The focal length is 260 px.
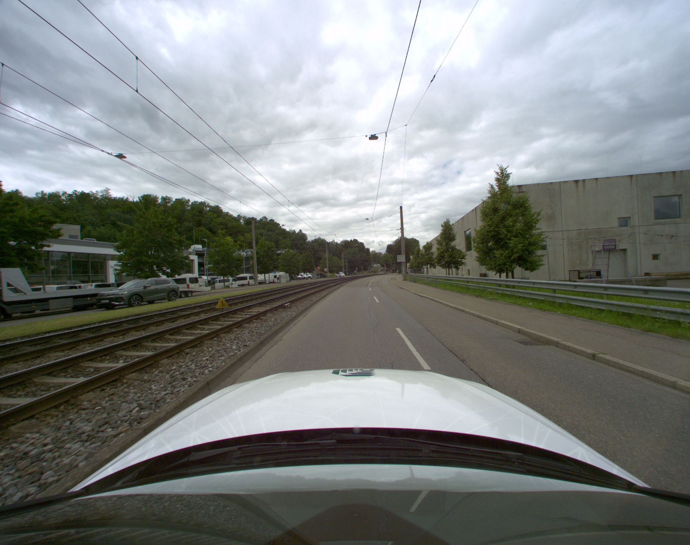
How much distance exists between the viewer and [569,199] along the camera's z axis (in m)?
19.1

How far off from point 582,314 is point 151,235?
34.2m

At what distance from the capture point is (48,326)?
803cm

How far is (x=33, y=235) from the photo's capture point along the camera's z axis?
15.8 meters

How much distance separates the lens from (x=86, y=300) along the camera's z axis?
593 inches

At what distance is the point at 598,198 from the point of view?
18.8 metres

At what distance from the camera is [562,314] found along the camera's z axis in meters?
7.67

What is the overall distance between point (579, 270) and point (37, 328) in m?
28.6

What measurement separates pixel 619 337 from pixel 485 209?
453 inches

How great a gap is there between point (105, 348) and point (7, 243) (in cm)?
1799

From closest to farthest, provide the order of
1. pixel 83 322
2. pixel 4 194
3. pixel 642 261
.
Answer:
pixel 83 322
pixel 4 194
pixel 642 261

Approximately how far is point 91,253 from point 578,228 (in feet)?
166

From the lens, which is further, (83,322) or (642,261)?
(642,261)

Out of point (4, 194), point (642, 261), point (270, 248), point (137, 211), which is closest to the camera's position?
point (4, 194)

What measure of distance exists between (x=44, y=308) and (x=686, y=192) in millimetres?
40211

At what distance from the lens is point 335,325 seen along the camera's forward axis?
24.0 ft

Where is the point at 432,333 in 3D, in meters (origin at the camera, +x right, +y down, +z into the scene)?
(2.09, 1.56, 6.52)

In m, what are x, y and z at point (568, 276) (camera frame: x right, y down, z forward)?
(16.18, 0.39, 19.12)

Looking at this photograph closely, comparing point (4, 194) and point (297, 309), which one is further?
point (4, 194)

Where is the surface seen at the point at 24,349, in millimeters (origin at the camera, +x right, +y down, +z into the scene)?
(-7684, 1839, 6102)

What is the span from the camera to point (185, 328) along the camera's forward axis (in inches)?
299

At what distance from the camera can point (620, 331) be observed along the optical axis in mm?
5532
